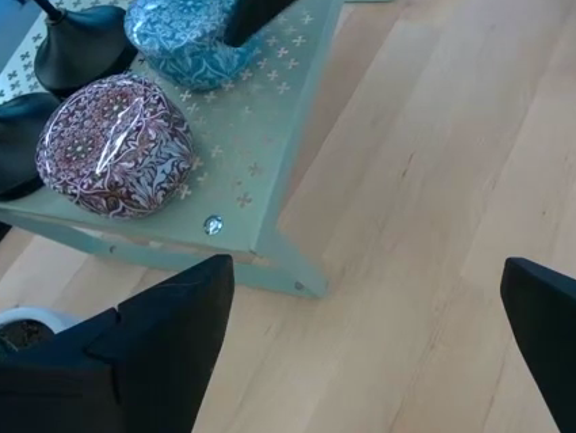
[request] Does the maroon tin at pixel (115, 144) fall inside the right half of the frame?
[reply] No
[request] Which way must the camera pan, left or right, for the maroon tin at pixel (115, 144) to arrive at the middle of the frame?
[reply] Left
